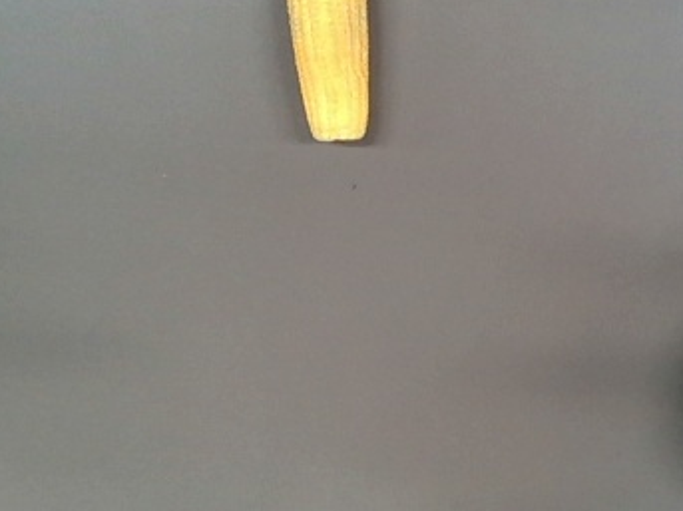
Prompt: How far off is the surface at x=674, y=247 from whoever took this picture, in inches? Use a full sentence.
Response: The surface at x=674, y=247 sits 21.8 in from the camera.

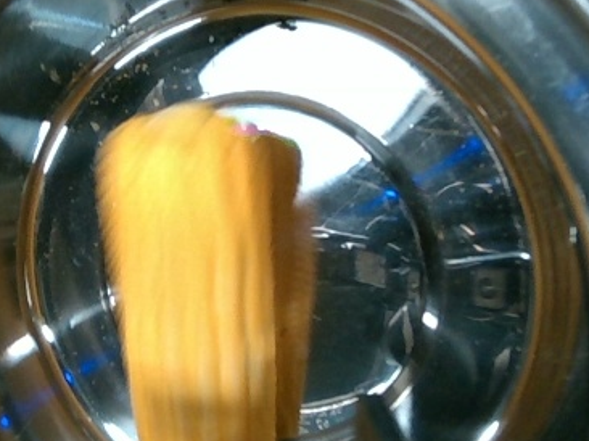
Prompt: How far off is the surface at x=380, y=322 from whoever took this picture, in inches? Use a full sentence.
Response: The surface at x=380, y=322 sits 9.2 in from the camera.

